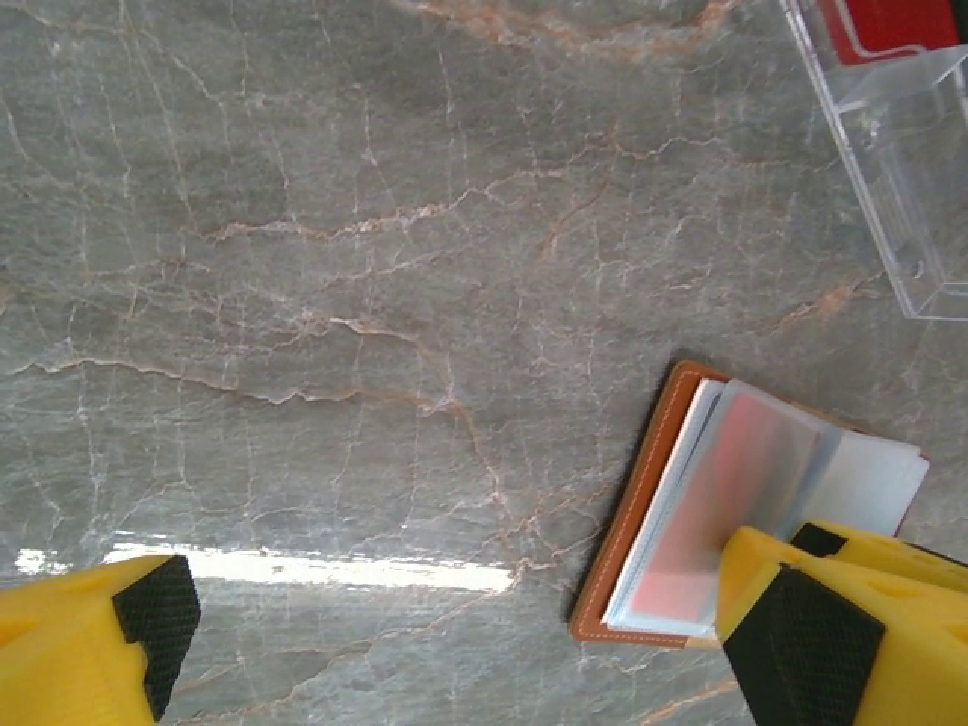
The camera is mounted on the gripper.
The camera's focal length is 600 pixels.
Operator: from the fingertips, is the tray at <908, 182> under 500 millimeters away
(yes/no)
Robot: yes
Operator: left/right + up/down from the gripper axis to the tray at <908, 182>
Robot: right by 159 millimeters, up by 37 millimeters
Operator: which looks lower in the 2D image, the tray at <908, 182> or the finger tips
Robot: the finger tips
